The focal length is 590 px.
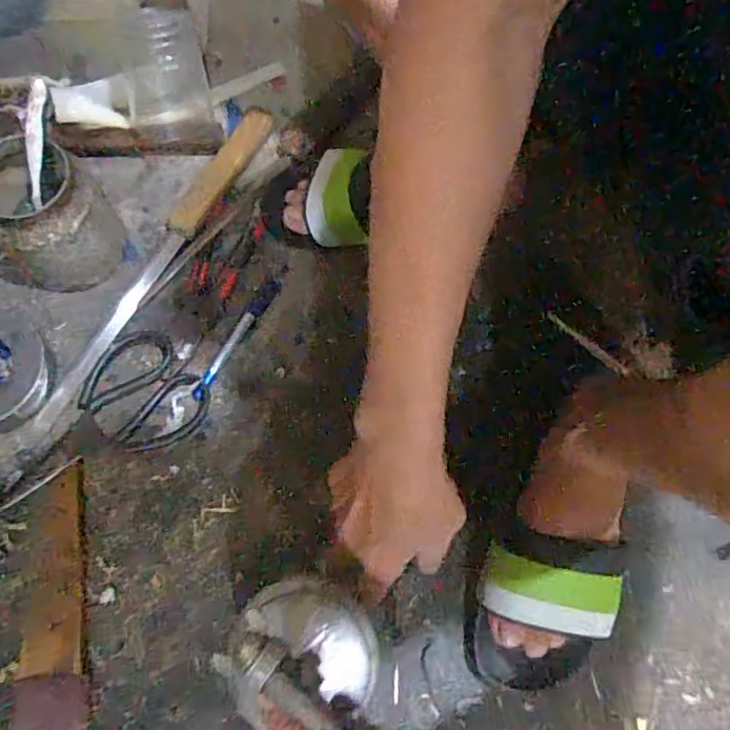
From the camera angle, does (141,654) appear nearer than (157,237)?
Yes

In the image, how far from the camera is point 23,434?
51.3 centimetres

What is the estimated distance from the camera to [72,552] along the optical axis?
48.0 cm

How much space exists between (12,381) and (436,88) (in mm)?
461

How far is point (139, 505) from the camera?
1.631ft

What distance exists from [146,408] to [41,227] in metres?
0.175

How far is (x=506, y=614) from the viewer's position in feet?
1.495

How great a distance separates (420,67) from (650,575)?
1.490 ft

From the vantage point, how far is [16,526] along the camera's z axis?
48.3 cm

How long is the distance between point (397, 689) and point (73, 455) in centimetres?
32.6

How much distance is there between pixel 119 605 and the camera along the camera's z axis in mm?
472

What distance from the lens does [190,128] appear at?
0.601m

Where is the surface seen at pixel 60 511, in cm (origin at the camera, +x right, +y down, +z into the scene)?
(-25.7, 12.3, 48.6)

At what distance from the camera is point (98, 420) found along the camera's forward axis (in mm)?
506

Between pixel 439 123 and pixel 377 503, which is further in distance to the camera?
pixel 377 503

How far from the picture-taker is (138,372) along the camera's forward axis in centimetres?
52.6

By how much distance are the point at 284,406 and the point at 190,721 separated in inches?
10.10

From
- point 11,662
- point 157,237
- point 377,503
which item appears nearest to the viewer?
point 377,503

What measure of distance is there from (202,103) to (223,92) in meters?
0.027

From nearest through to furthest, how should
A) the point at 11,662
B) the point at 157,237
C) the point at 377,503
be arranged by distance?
the point at 377,503, the point at 11,662, the point at 157,237

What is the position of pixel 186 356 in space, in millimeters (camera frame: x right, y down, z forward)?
(-165, -9, 534)

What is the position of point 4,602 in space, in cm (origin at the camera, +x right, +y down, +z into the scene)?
(-29.3, 19.2, 46.7)

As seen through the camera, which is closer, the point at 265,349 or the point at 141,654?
the point at 141,654
